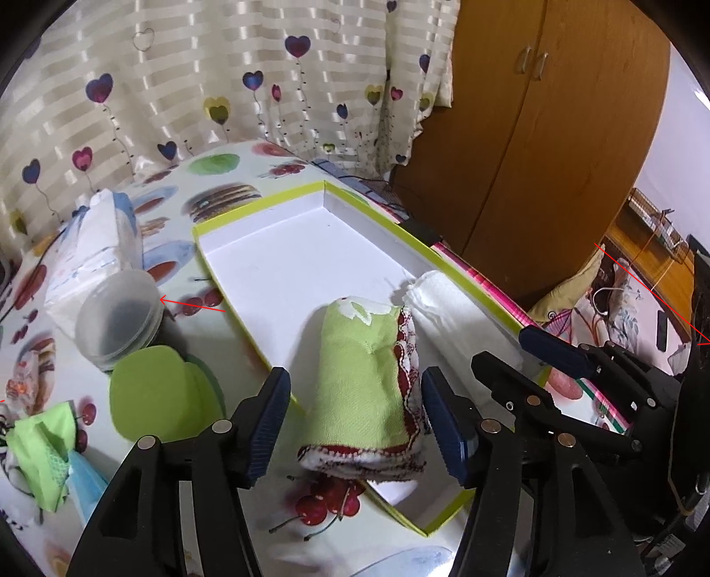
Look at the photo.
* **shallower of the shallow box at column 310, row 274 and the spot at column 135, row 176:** the shallow box at column 310, row 274
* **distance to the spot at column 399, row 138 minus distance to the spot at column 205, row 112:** 36 cm
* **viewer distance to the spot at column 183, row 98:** 35 cm
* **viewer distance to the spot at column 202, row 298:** 20 cm
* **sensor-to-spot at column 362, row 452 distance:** 9 cm
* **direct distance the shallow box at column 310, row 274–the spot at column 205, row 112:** 51 cm
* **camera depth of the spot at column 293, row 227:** 27 cm
